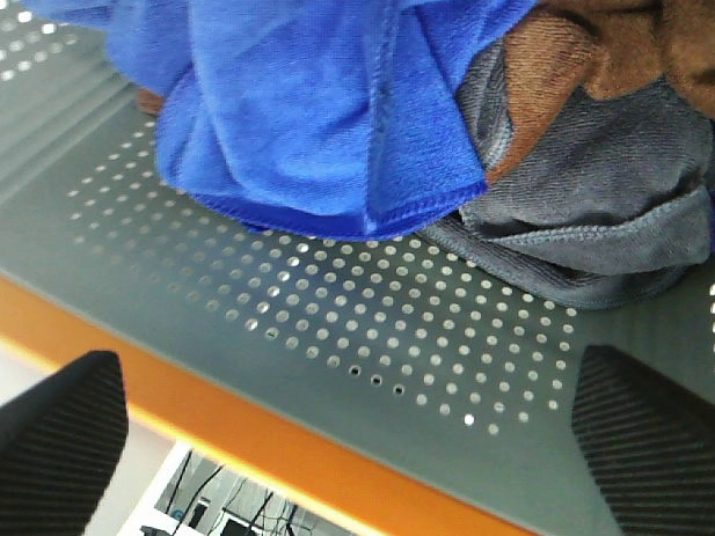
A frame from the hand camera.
The camera is separated from the towel at pixel (319, 116) by 25.4 cm.
The distance from the camera to the grey cloth at pixel (596, 219) is 23.2 cm.
The basket at pixel (364, 323) lies at roughly 26.7 cm from the camera.
In this photo, of the orange strip at pixel (249, 421) and the spot at (396, 307), the one closer to the camera is the orange strip at pixel (249, 421).
From where the picture was taken, the brown cloth at pixel (607, 46) is about 20.6 cm away.
In camera coordinates, the spot at (338, 131) has a depth of 25.5 cm.
Relative to the camera, the spot at (369, 428) sits at a depth of 23.6 cm.
The depth at the spot at (17, 270) is 26.0 cm.
